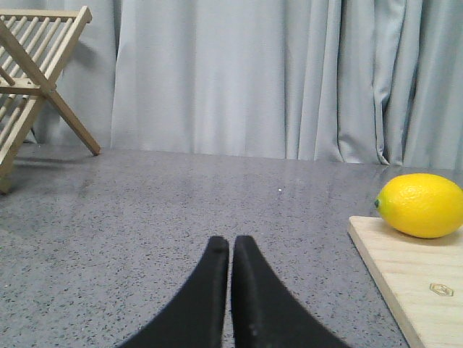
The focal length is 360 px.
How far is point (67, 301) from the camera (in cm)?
28.1
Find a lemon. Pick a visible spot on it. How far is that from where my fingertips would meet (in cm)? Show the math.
Where the fingertips would meet: at (230, 260), depth ≈ 11.6 cm
Lemon: at (420, 203), depth ≈ 34.2 cm
Ahead = object depth - fingertip depth = 34.2 - 11.6 = 22.6 cm
Right of the fingertips ≈ 18.0 cm
Down from the fingertips ≈ 0.9 cm
Distance = sqrt(ahead^2 + right^2 + down^2) = sqrt(22.6^2 + 18.0^2 + 0.9^2) = 28.9 cm
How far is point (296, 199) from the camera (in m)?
0.516
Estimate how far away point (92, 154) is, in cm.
71.0
